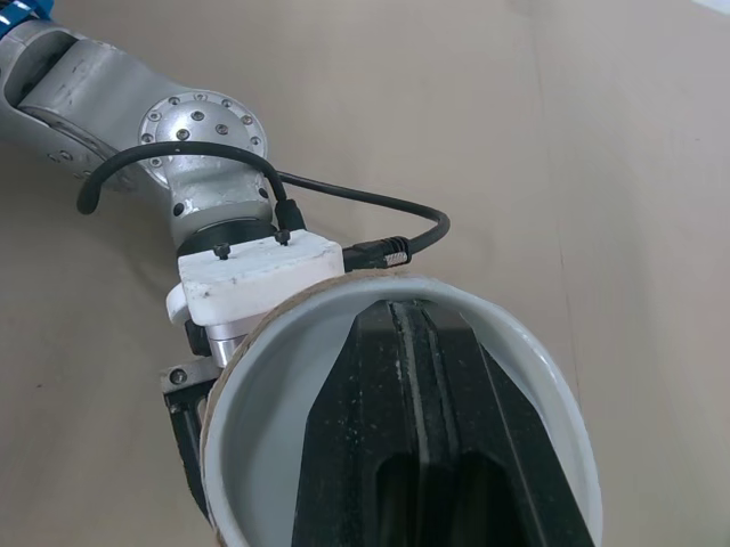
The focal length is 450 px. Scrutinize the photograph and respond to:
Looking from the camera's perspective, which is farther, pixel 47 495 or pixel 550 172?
pixel 550 172

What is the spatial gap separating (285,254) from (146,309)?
0.364 feet

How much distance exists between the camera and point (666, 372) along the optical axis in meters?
0.286

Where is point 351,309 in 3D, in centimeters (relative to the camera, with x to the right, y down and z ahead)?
(-0.3, 0.7, 9.7)

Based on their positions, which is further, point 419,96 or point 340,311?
point 419,96

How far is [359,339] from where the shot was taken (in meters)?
0.072

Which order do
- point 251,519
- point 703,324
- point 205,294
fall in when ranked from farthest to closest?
point 703,324, point 205,294, point 251,519

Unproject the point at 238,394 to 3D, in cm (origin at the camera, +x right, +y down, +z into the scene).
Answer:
(-2.4, 2.2, 8.3)

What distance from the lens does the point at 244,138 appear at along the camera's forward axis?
20.0 cm

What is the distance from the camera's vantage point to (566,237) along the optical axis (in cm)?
31.0

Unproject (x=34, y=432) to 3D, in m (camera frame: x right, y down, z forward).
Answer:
(-0.132, 0.063, 0.178)

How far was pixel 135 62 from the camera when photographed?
0.190m

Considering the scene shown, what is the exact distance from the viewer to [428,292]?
3.67 inches

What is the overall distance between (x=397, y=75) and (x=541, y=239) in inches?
6.20

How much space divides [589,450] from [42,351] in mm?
210

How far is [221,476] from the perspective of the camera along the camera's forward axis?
0.253 feet

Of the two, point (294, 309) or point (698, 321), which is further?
point (698, 321)

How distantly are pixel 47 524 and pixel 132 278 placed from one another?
0.104 meters

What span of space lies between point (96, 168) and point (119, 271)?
0.049m

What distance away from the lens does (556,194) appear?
1.065 feet

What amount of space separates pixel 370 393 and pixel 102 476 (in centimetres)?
17.0

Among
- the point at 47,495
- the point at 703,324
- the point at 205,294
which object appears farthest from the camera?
the point at 703,324

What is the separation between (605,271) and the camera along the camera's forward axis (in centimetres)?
30.7
